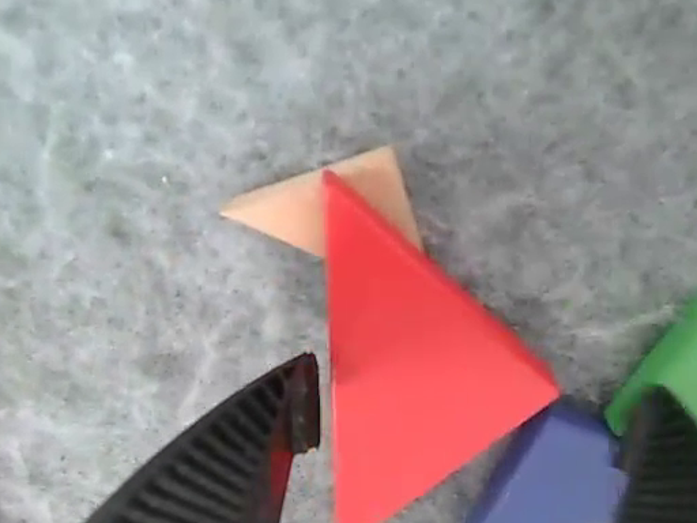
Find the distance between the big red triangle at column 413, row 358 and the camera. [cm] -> About 11.2 cm.
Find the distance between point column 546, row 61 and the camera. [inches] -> About 4.5 in.
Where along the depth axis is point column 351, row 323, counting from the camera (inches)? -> About 4.4 in.
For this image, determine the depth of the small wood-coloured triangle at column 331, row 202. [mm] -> About 109 mm.
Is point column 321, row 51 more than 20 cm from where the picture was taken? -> Nope.
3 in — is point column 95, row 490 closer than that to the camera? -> Nope.
